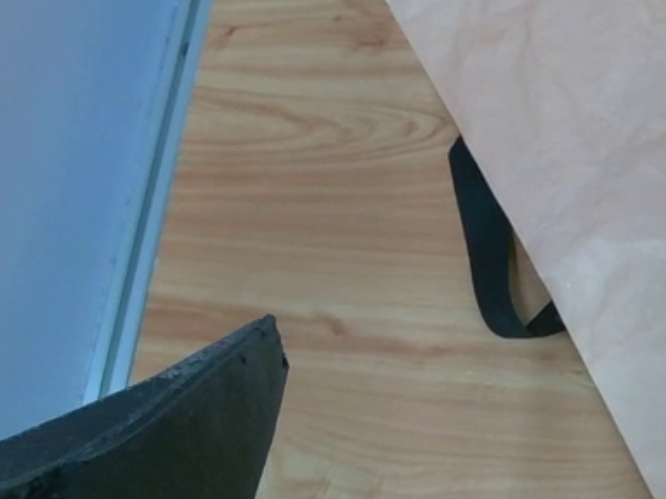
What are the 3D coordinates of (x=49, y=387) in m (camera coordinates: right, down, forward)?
(-0.155, 0.078, 0.467)

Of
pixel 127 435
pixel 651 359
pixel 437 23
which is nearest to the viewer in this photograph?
pixel 127 435

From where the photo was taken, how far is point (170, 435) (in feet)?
0.34

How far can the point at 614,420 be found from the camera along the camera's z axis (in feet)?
1.06

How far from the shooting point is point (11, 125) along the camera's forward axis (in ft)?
1.42

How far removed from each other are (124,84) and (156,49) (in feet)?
0.12

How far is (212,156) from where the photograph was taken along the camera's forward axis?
45.2cm

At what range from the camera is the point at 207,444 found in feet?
0.38

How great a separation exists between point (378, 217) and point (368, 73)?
3.40 inches

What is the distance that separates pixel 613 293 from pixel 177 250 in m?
0.24

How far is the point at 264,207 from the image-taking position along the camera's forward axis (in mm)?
430

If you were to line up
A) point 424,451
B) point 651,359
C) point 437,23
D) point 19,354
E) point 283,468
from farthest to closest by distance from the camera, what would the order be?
point 19,354, point 437,23, point 283,468, point 424,451, point 651,359

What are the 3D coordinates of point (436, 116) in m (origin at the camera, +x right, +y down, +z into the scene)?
(0.057, -0.072, 0.407)

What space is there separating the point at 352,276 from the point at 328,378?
2.11 inches

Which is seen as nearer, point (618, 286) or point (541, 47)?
point (618, 286)

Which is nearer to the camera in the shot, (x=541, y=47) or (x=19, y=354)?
(x=541, y=47)

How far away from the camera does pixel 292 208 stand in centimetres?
42.3

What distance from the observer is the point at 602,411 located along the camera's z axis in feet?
1.09

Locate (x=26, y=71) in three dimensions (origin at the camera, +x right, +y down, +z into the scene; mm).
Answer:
(-156, -93, 438)

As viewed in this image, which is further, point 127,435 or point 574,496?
point 574,496

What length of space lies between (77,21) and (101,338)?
0.18 meters

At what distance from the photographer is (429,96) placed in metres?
0.41
